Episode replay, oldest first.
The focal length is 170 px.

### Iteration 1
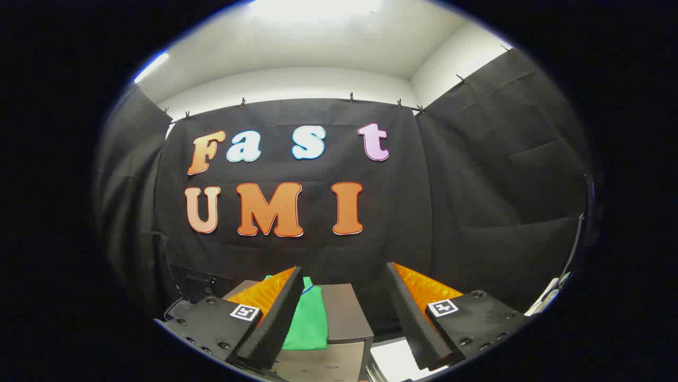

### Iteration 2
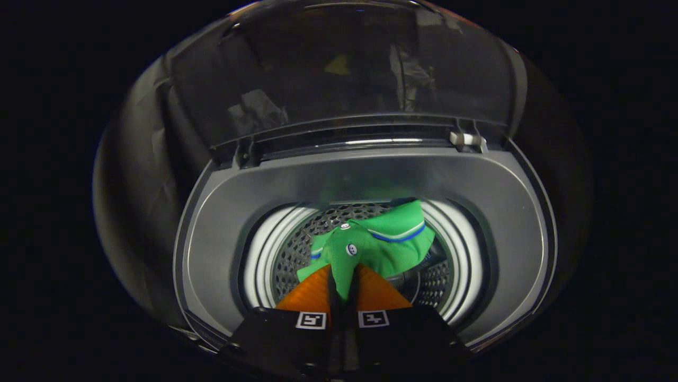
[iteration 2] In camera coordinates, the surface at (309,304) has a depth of 0.08 metres.
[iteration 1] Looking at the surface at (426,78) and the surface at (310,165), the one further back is the surface at (426,78).
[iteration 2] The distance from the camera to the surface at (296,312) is 0.06 metres.
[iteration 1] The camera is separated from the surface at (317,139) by 1.06 metres.
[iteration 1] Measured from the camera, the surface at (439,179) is 1.07 metres away.
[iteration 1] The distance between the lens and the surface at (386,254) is 0.99 metres.
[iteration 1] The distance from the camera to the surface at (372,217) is 1.02 metres.
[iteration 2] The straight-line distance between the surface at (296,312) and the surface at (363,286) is 0.05 metres.
